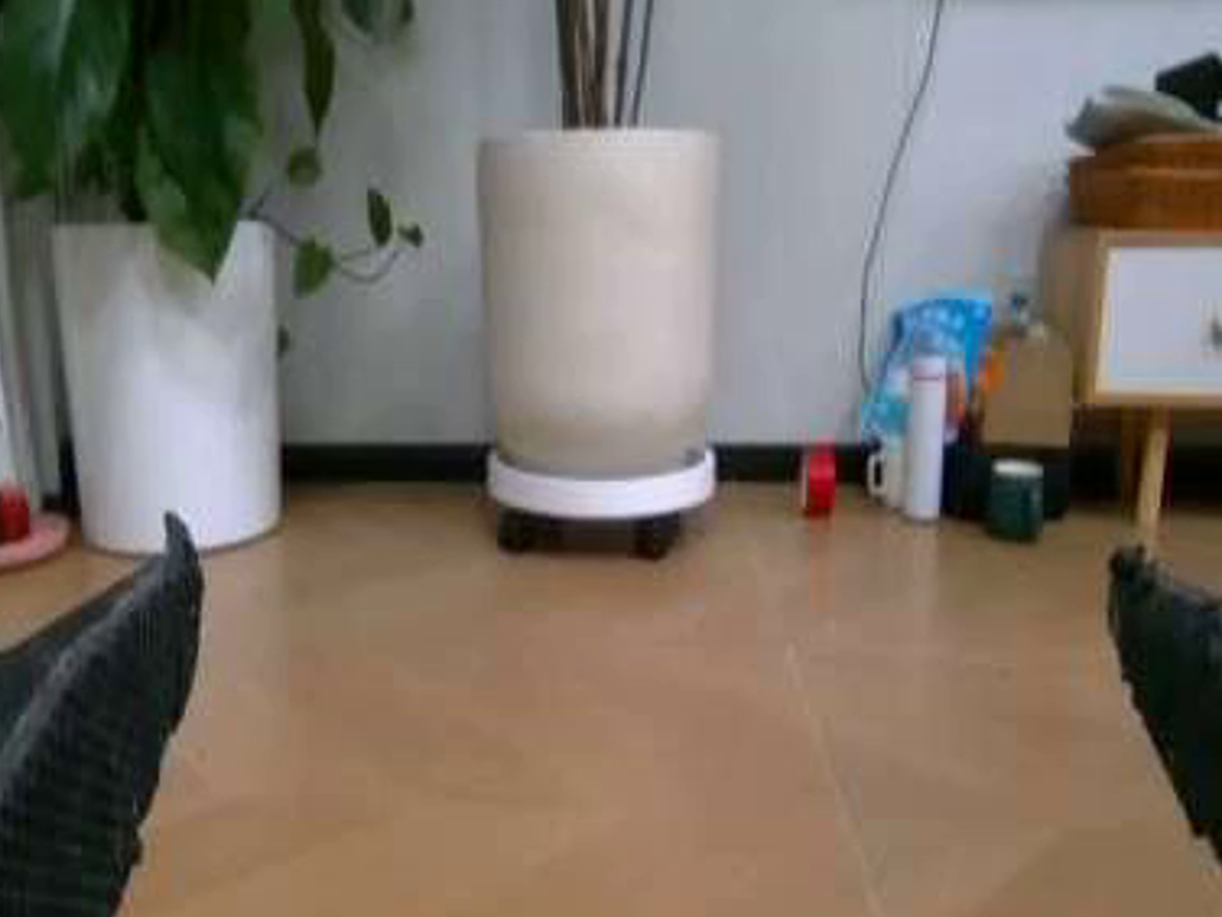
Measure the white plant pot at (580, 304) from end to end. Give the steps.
Real size: about 37.3 cm
Endpoints: (485, 304), (713, 304)
Apparent size = 713 - 485 = 228 px
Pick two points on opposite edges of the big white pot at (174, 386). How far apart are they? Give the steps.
Real size: about 33.9 cm
Endpoints: (69, 389), (273, 385)
Apparent size = sqrt((273 - 69)^2 + (389 - 385)^2) = 204 px
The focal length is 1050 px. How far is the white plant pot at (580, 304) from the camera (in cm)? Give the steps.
Distance from the camera = focal length * real size / apparent size = 1050 * 37.3 / 228 = 171.8 cm
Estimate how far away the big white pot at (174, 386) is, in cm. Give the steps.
Distance from the camera = focal length * real size / apparent size = 1050 * 33.9 / 204 = 174.5 cm
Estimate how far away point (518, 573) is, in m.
1.675
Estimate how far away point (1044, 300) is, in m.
2.034
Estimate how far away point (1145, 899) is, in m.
0.882
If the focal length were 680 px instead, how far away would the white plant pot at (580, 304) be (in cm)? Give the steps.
Distance from the camera = focal length * real size / apparent size = 680 * 37.3 / 228 = 111.2 cm
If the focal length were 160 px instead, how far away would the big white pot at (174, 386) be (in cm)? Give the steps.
Distance from the camera = focal length * real size / apparent size = 160 * 33.9 / 204 = 26.6 cm
